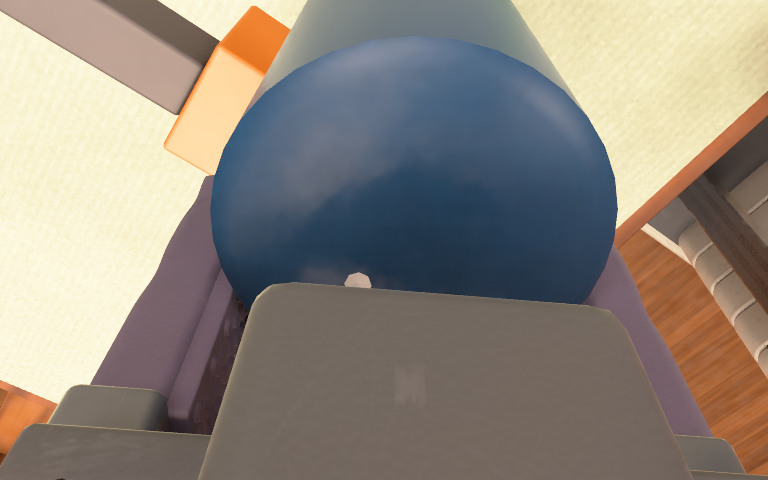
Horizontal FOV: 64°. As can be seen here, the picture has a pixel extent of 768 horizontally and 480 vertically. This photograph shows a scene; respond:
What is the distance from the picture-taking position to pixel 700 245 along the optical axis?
3.682ft

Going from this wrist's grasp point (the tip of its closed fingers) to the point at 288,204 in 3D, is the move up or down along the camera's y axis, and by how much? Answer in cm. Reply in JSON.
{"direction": "down", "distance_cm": 1.9}

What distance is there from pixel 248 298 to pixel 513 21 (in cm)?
6.2

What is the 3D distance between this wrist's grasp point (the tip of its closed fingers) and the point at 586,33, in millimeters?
323

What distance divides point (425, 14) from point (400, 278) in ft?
0.124

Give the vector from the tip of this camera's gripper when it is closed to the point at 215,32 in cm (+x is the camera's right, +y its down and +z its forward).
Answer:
(-12.4, -12.3, 27.2)

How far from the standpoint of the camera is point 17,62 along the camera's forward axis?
0.455 meters

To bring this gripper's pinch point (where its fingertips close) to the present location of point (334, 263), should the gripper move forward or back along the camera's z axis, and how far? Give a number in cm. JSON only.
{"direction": "back", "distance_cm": 7.6}

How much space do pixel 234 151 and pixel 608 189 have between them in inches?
2.04

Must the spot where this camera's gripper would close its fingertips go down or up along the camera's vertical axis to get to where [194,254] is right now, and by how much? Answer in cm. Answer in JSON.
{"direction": "down", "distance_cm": 2.7}

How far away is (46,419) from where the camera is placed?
3.640 feet

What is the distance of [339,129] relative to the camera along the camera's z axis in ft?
0.261

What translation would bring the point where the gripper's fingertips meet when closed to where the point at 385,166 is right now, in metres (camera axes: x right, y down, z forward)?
(-0.004, 0.015, -0.085)

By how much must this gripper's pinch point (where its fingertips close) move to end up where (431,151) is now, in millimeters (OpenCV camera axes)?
(2, 13, -86)

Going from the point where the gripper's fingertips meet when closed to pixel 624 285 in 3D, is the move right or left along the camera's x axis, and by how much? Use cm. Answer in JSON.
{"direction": "right", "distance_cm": 3.8}

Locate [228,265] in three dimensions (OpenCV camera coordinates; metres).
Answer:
(-0.024, 0.004, 0.094)

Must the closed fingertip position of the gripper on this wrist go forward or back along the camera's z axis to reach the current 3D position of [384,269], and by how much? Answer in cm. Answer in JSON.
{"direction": "back", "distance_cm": 7.5}

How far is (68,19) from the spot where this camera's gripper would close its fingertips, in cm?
13.1

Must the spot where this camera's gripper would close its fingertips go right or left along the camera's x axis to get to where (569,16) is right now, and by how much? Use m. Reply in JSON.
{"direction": "right", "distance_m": 0.124}

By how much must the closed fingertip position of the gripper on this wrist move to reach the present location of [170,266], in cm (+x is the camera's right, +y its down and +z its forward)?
(-4.0, 2.9, -6.4)
